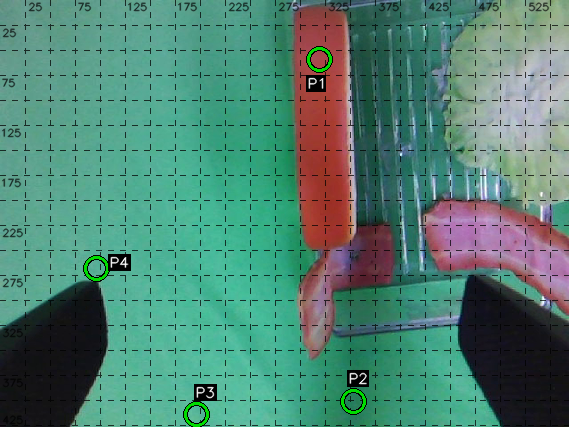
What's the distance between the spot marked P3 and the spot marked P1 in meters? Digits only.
0.250
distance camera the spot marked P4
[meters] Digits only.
0.322
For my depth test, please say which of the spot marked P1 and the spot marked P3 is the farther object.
spot marked P3
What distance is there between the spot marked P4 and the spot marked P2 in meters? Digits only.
0.176
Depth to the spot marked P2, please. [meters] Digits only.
0.336
